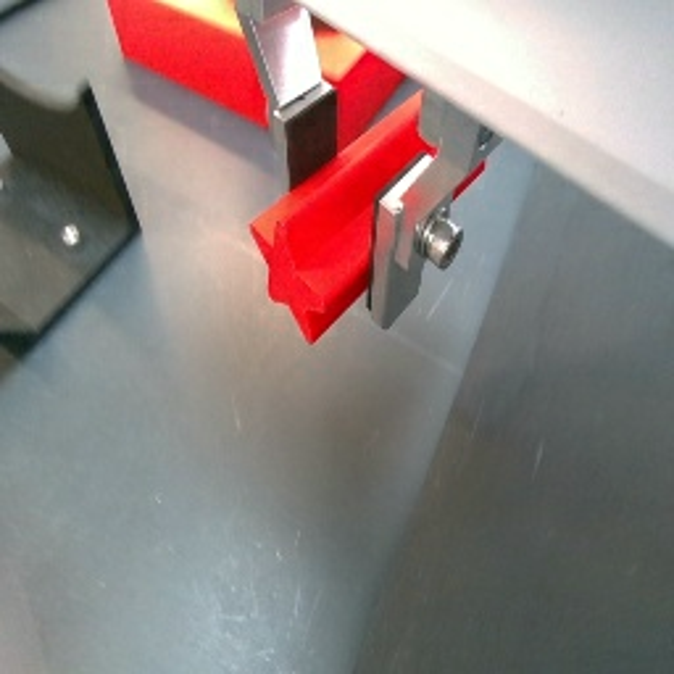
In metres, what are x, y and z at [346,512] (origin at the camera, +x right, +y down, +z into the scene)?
(0.007, 0.059, 0.183)

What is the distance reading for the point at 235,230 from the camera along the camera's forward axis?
0.265 metres

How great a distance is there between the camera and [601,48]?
5.2 centimetres

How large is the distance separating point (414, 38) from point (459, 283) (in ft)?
0.622

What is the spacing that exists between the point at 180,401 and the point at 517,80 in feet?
0.621

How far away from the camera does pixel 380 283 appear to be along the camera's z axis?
0.123 metres

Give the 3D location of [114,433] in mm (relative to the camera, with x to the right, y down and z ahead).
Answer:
(-105, 35, 200)

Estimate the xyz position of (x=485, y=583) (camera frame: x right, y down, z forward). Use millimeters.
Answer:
(50, 59, 131)

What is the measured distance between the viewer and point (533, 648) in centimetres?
11.0

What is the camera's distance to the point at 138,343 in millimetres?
224

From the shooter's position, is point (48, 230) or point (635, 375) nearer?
point (635, 375)

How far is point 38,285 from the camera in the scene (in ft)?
0.769

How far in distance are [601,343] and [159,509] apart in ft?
0.626

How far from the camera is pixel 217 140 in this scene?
0.309 m

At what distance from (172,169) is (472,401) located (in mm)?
235

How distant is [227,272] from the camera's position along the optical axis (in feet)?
0.815

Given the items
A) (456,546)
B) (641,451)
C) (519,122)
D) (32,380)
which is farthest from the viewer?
(32,380)

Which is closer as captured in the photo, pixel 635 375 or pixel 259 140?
pixel 635 375

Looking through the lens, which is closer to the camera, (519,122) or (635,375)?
(519,122)

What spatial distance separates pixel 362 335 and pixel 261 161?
136 mm

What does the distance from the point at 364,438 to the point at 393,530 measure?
0.035 m

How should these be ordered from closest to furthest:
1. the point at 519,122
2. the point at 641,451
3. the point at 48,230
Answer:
1. the point at 519,122
2. the point at 641,451
3. the point at 48,230

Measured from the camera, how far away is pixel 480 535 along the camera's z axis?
0.470ft
